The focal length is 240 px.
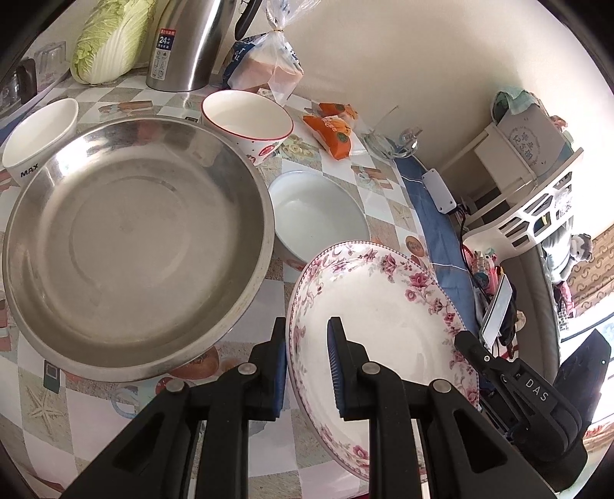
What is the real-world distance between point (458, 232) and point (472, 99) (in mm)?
397

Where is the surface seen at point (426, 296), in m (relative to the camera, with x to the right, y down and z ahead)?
(0.108, 0.030, 0.191)

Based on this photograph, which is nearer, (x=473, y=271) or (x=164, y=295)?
(x=164, y=295)

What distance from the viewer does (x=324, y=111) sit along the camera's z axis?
41.5 centimetres

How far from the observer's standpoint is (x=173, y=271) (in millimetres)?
155

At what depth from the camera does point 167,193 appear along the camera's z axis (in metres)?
0.175

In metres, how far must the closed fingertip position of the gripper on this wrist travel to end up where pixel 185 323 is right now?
0.080

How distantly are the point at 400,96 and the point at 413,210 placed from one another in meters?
0.311

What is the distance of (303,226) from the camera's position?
249 mm

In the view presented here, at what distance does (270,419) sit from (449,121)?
0.753 meters

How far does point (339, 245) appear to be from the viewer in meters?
0.159

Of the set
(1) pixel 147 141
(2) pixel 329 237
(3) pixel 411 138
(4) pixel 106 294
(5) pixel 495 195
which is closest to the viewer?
(4) pixel 106 294

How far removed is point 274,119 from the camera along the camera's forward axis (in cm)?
26.2

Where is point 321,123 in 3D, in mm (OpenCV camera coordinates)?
(26, -235, 345)

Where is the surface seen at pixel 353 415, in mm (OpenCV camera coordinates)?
(16, 51, 66)

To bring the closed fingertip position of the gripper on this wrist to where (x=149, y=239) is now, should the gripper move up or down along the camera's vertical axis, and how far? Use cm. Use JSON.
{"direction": "up", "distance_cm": 5.4}

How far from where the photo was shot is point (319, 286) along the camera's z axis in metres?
0.157

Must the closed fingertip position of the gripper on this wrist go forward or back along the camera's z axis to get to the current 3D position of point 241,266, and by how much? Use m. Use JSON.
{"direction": "forward", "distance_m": 0.033}

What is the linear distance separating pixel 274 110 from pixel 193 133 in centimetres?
12.6

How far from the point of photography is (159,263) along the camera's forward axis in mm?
152

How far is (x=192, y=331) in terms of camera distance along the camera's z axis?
12.8 cm

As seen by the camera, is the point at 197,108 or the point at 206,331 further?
the point at 197,108

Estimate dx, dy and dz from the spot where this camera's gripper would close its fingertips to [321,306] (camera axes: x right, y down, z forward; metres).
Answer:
(0.010, -0.006, 0.025)

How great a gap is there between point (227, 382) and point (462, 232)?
0.647 metres

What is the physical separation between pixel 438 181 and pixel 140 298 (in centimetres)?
63.0

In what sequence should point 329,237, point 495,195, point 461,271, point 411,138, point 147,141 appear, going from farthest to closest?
point 495,195 > point 461,271 > point 411,138 > point 329,237 > point 147,141

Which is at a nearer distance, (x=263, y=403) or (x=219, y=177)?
(x=263, y=403)
